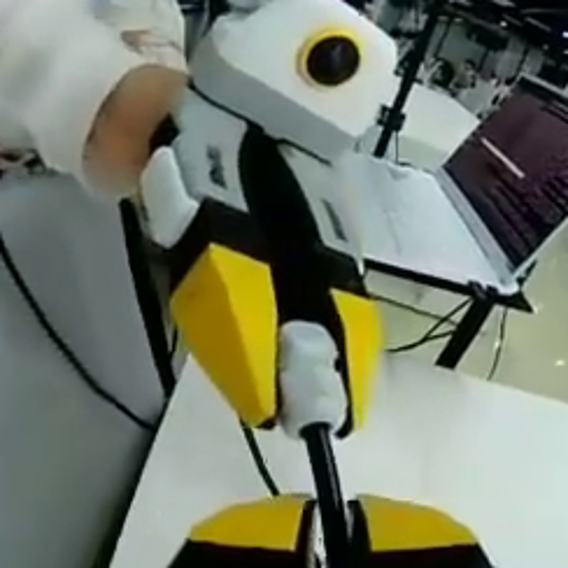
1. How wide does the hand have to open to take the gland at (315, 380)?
1.7 cm
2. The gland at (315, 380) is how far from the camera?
12.8 cm
